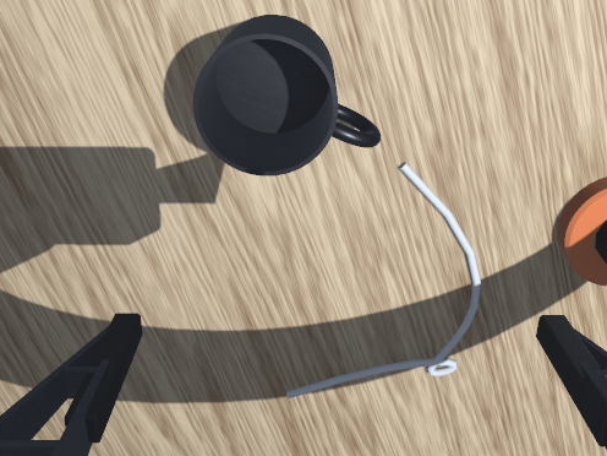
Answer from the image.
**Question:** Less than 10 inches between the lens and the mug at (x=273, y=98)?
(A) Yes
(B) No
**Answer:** B

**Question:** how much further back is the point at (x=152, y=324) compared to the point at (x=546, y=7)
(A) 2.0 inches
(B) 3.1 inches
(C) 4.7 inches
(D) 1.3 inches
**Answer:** C

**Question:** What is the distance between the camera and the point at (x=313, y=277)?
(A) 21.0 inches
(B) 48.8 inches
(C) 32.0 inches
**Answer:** A

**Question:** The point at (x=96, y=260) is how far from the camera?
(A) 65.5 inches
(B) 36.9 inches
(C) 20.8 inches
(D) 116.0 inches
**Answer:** C

